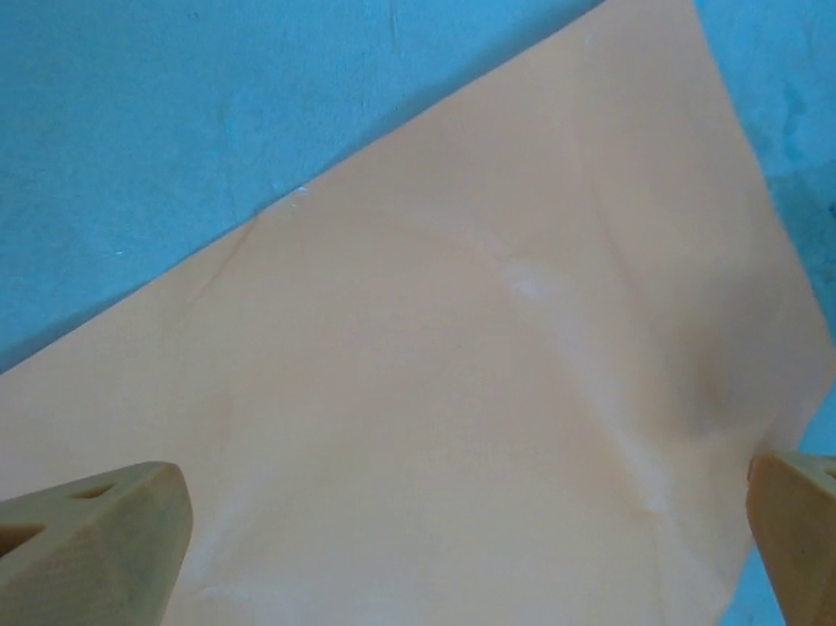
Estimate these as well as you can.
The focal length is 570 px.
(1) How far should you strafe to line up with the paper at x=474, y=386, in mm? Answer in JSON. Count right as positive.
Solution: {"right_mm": 5}
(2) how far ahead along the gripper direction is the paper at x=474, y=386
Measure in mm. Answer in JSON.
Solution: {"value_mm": 109}
